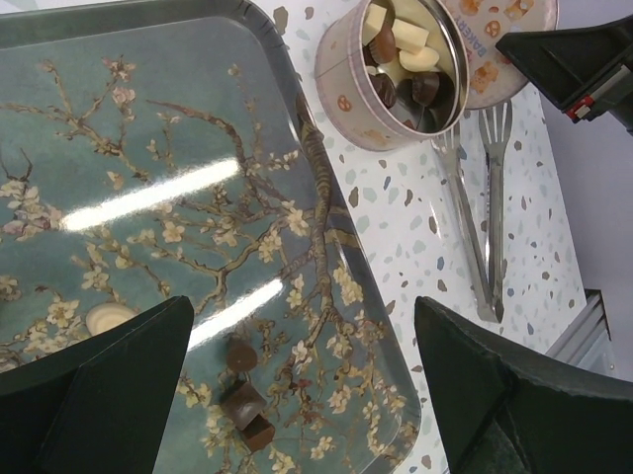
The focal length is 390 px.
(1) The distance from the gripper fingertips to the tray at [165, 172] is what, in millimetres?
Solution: Approximately 178 mm.
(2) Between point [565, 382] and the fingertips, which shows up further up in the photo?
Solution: The fingertips.
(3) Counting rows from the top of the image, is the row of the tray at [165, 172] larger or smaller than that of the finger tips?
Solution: Smaller.
